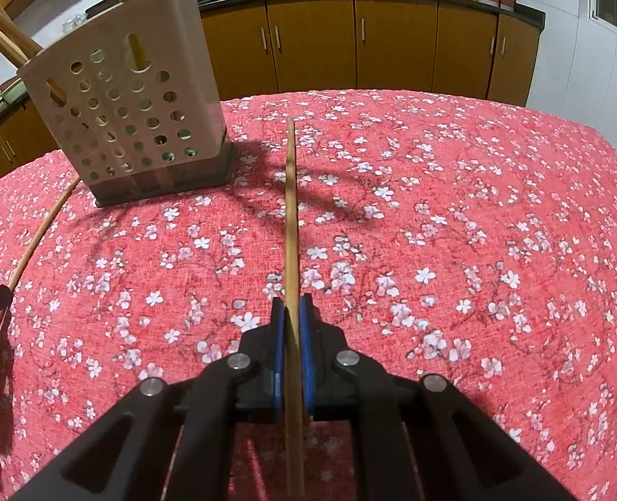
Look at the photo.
Looking at point <100, 336> and point <442, 168>, the one further back is point <442, 168>.
Of point <410, 153> and point <112, 287>, the more remote from the camera is point <410, 153>.
In this image, the depth of point <471, 289> is roughly 5.1 inches.
